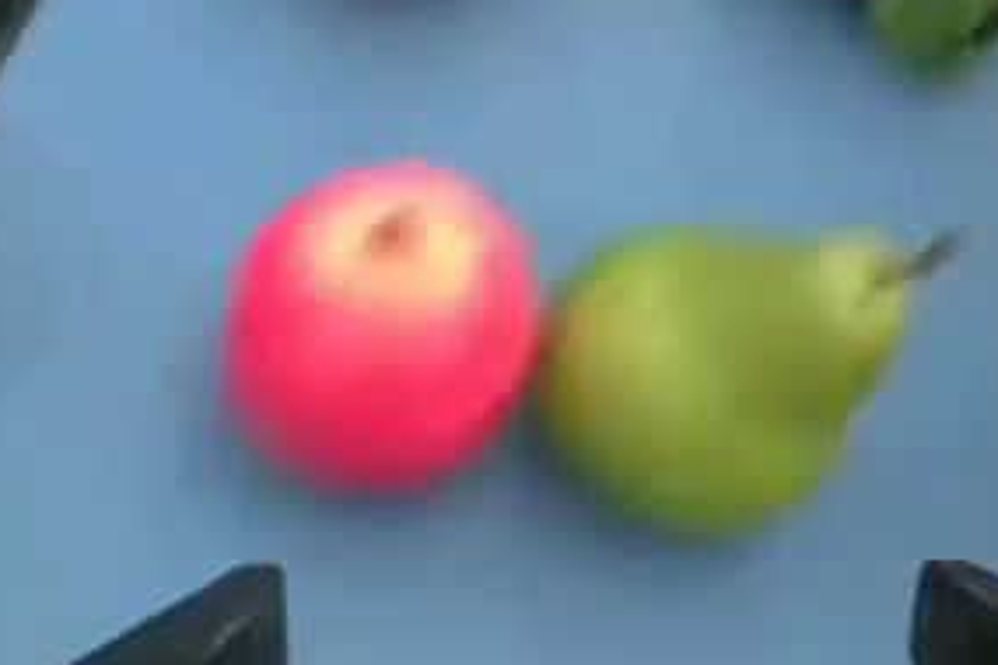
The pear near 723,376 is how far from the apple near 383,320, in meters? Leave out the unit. 0.073
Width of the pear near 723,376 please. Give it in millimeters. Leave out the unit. 72
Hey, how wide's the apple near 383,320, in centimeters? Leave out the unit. 7.0
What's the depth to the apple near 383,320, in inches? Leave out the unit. 9.4
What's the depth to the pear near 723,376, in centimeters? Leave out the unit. 24.4
